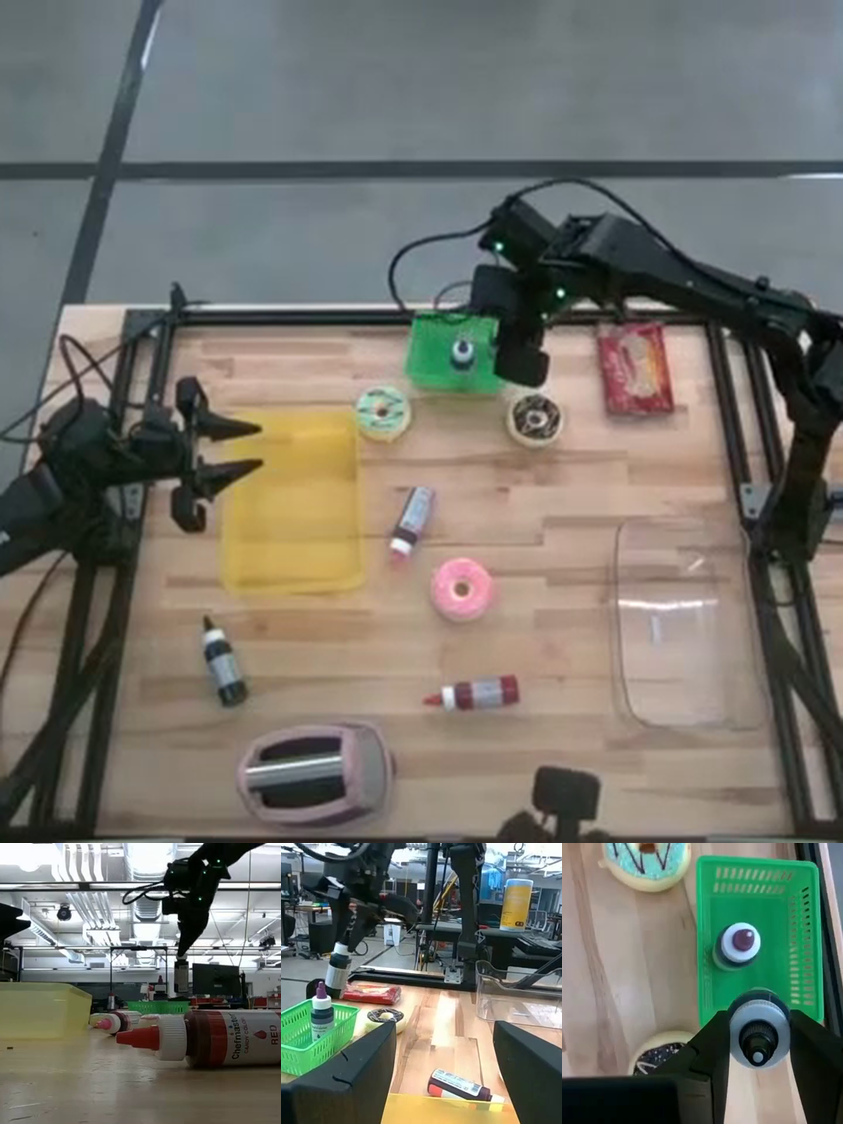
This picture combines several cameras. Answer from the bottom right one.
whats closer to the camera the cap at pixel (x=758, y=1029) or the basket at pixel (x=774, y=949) the cap
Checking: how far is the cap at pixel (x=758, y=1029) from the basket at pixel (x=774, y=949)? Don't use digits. twenty centimetres
